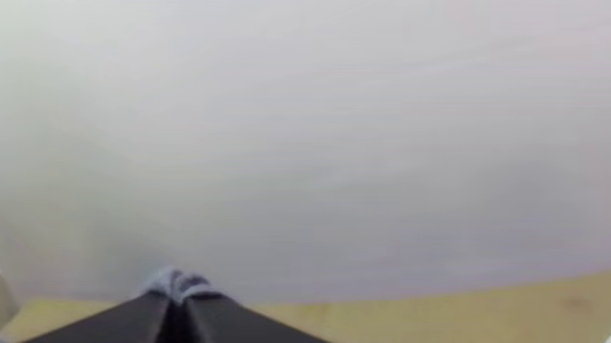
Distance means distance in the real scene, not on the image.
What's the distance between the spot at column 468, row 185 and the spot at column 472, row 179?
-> 9 mm
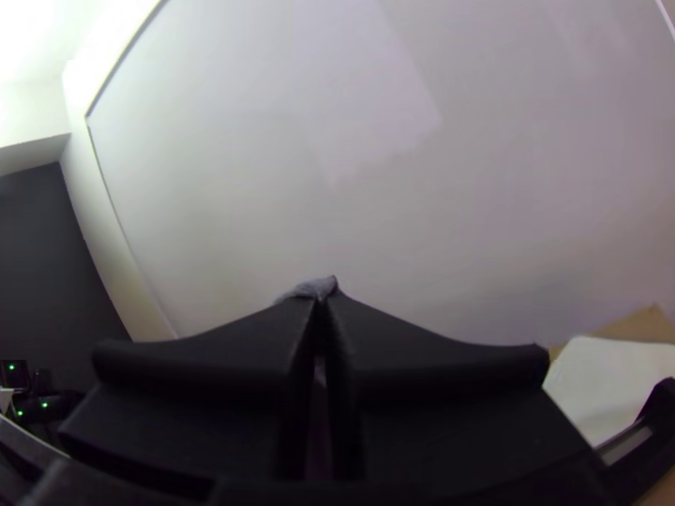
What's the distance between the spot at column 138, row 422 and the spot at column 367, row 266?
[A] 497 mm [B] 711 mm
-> [B]
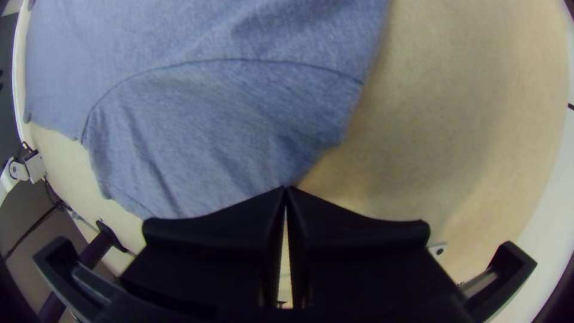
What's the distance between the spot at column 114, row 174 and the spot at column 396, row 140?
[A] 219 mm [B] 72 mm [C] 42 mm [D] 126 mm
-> [A]
